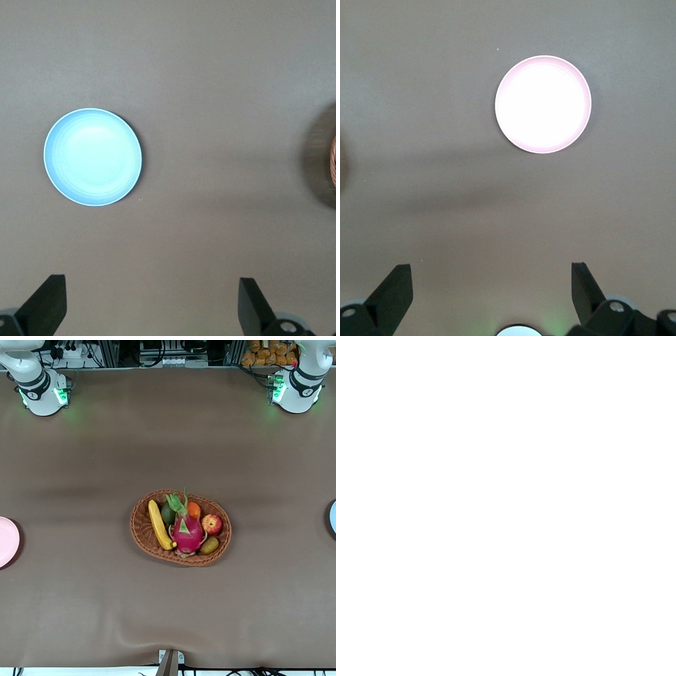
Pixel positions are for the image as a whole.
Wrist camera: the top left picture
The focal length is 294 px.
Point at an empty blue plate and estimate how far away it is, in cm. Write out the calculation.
Location: (92, 156)
Edges: (43, 157), (141, 157)
Apparent span = 141 - 43 = 98 px
Physical span ≈ 19.9 cm
Distance = focal length * physical span / apparent span = 294 * 19.9 / 98 = 59.7 cm
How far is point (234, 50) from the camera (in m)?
0.569
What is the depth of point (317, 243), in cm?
65.4
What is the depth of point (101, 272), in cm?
67.1
